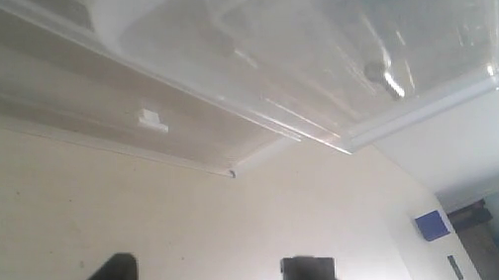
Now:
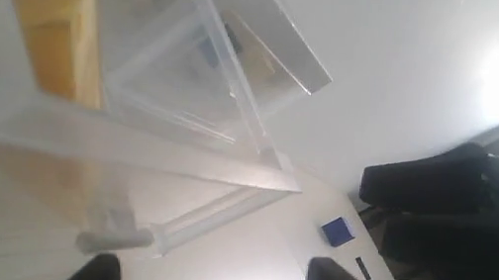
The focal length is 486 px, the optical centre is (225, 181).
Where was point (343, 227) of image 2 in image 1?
[438, 221]
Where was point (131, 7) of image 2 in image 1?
out of view
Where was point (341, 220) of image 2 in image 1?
[436, 213]
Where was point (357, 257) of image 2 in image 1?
[450, 255]
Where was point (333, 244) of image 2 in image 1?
[426, 238]
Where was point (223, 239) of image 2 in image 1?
[330, 212]
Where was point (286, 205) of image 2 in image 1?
[382, 192]
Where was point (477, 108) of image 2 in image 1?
out of view
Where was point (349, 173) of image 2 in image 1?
[441, 169]
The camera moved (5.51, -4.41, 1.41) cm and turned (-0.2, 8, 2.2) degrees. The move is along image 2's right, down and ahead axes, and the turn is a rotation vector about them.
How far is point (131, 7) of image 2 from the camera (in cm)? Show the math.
In image 1: out of view, so can't triangulate
Depth: about 22.0 cm
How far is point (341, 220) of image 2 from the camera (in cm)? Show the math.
In image 1: (436, 213)
Lens distortion: small
With the camera's turn undone = (436, 213) rotated by (0.2, -8, -2.2) degrees = (360, 203)
Parallax in x = 360 - 341 = 19 px
Pixels from centre = 360 - 225 = 135 px
Depth = (focal length * move right - pixels from centre * move ahead) / parallax = (486 * 5.51 - 135 * 1.41) / 19 = (2677.86 - 190.35) / 19 = 2487.51 / 19 = 130.9 cm
